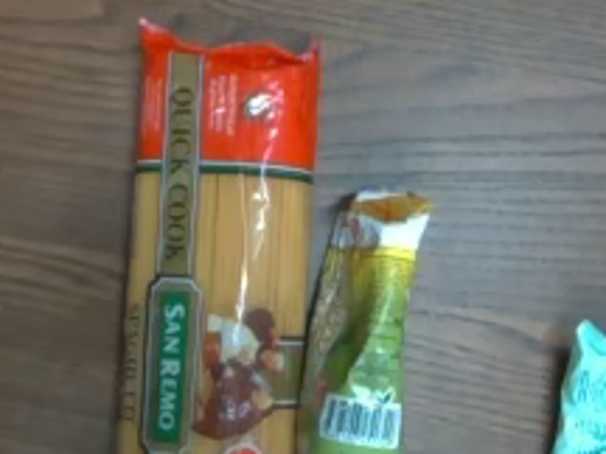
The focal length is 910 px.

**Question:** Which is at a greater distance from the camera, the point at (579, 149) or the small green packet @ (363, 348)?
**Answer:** the point at (579, 149)

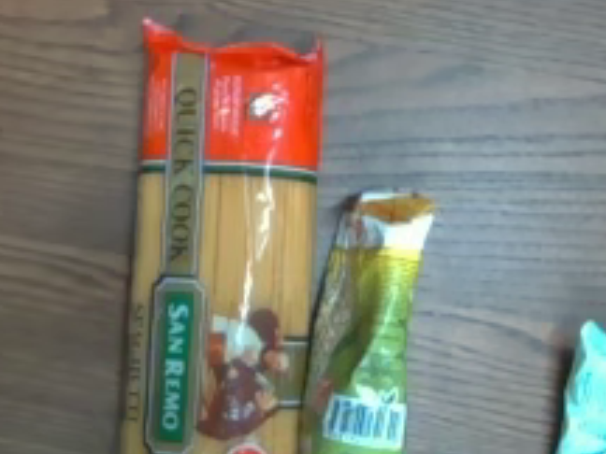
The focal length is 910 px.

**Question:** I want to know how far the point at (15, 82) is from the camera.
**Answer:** roughly 44.3 centimetres

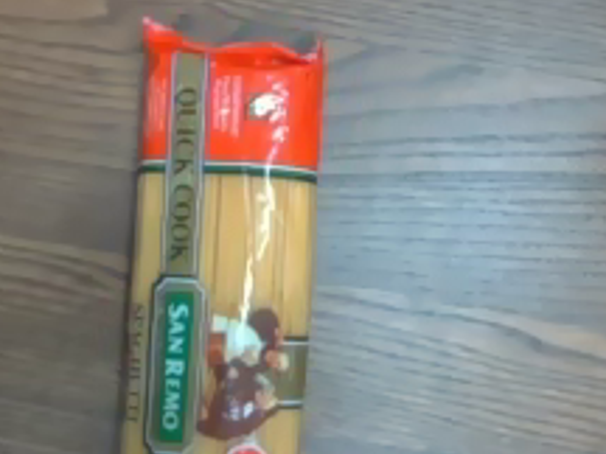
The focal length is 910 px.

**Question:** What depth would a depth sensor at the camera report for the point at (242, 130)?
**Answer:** roughly 41.8 centimetres

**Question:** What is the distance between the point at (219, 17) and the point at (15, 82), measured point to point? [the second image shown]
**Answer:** roughly 10.5 centimetres

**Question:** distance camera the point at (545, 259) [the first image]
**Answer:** roughly 45.0 centimetres

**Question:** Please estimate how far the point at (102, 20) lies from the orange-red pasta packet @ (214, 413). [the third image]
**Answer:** roughly 20.0 centimetres

